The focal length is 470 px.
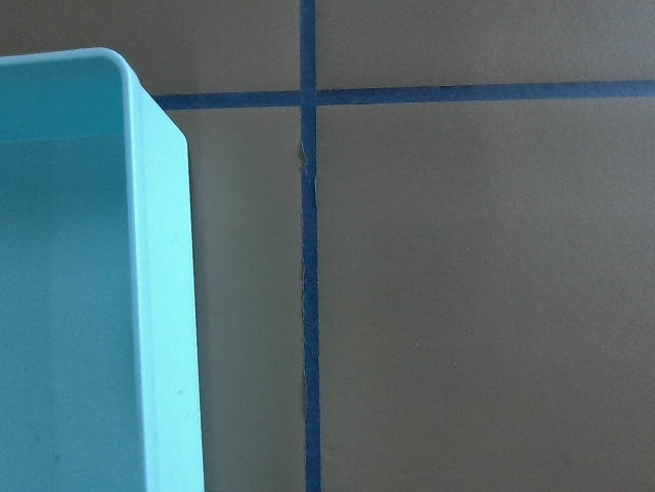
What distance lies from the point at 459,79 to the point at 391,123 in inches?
2.04

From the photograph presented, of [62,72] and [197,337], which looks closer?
[62,72]

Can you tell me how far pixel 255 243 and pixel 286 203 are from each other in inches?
1.30

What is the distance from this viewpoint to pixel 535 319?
0.995 ft

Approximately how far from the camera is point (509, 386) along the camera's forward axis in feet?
0.996

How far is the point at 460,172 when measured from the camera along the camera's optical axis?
0.306m

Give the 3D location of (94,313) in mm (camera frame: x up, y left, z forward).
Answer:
(-45, 154, 311)

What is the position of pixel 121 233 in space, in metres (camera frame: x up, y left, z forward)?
(0.007, 0.136, 0.311)

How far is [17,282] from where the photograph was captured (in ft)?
1.028

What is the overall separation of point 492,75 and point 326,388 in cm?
23.0

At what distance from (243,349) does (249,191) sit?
0.103 metres

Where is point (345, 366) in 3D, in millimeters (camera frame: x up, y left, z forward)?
(-79, -11, 307)

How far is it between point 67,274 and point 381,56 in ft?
0.823

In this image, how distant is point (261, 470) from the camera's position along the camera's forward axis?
0.308 m

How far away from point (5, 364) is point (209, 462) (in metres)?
0.150

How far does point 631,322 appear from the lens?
301mm

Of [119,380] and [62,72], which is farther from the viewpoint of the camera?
[119,380]

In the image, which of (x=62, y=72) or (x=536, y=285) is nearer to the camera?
(x=62, y=72)

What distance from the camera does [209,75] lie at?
31.3cm

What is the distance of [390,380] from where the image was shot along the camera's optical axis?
1.005 ft

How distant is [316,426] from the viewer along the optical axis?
307 millimetres
